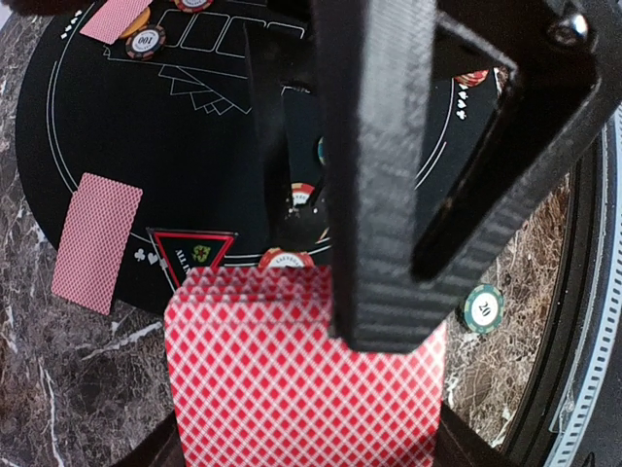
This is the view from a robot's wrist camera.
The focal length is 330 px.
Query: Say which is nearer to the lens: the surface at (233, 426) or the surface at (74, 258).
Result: the surface at (233, 426)
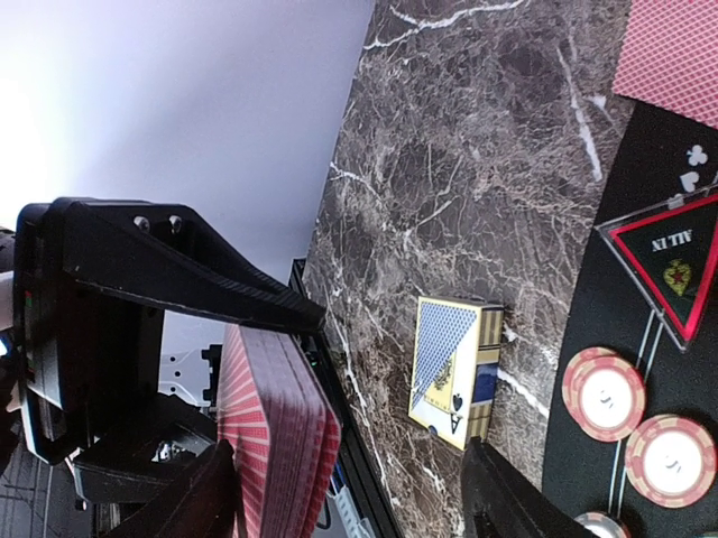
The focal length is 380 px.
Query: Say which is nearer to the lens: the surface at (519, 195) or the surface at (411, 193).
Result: the surface at (519, 195)
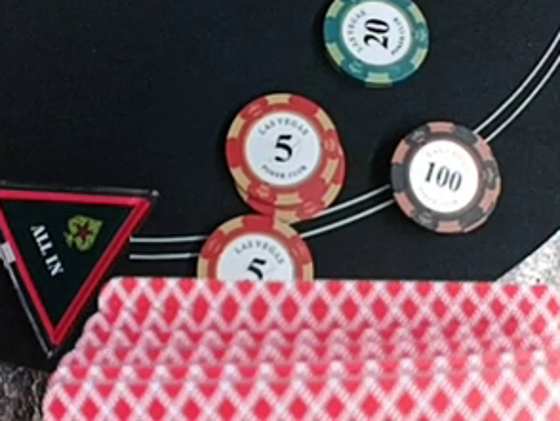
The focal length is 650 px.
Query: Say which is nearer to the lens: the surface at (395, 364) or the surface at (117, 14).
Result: the surface at (395, 364)
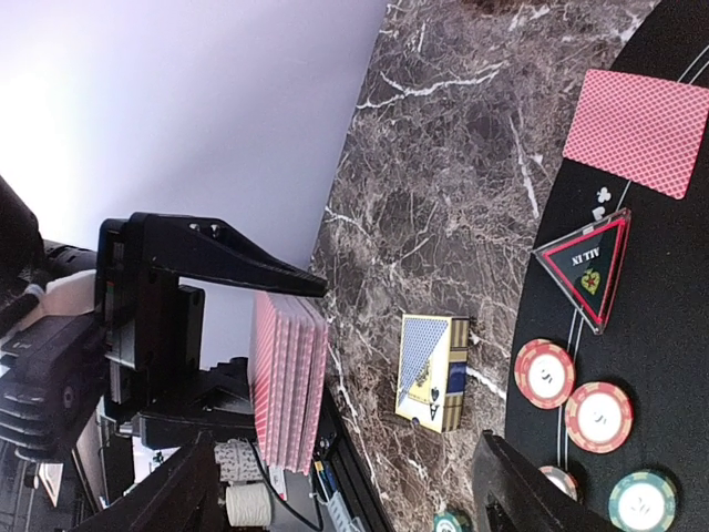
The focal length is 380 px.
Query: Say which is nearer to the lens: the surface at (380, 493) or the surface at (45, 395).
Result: the surface at (45, 395)
